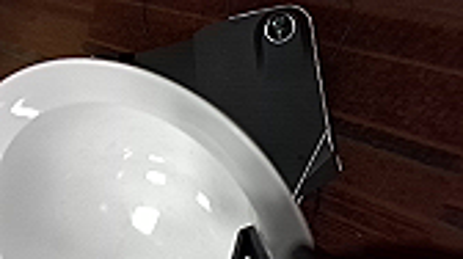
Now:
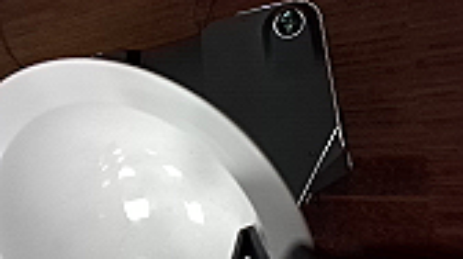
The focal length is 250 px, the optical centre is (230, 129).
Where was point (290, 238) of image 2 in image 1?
moved
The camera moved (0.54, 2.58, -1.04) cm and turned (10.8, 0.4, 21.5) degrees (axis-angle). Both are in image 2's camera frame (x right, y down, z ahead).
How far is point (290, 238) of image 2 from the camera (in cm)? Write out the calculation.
In image 1: it moved, so can't triangulate
Depth by eye ≈ 11.1 cm
